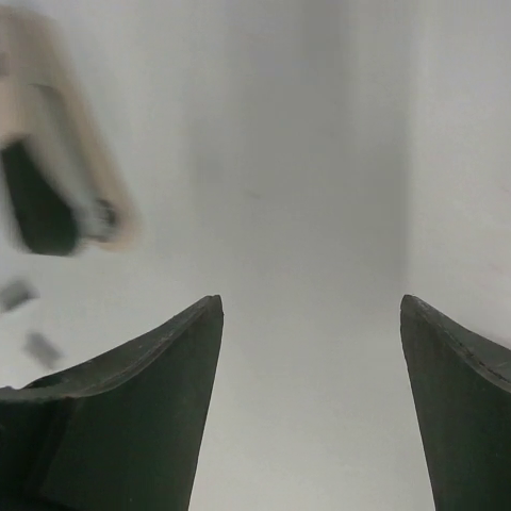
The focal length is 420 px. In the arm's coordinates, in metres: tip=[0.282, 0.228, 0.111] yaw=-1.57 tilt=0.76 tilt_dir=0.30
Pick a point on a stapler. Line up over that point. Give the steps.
Stapler: at (66, 194)
Spot straight below the gripper: (350, 251)
Error right in the image: about -0.154 m
Error up in the image: about 0.034 m
Image right, in the arm's axes = (cos(yaw), sin(yaw)) = (cos(-1.57), sin(-1.57)) = (0.001, -1.000)
Image up, in the arm's axes = (-sin(yaw), cos(yaw)) = (1.000, 0.001)
Move = error right * image right + error up * image up = -0.154 * (0.001, -1.000) + 0.034 * (1.000, 0.001) = (0.034, 0.154) m
Target = tip + move = (0.282, 0.228) + (0.034, 0.154) = (0.316, 0.382) m
Length of the move = sqrt(0.034^2 + 0.154^2) = 0.158 m
Lined up before moving (within 0.02 m)? 0.158 >= 0.02, so no
